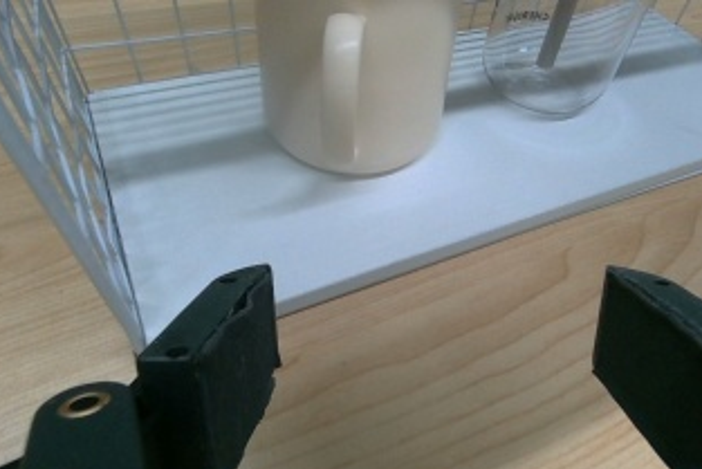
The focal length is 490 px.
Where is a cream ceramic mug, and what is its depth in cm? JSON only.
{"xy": [353, 52], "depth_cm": 15.2}
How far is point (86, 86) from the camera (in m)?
0.245
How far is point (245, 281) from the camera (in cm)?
9.2
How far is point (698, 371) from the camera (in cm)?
7.2
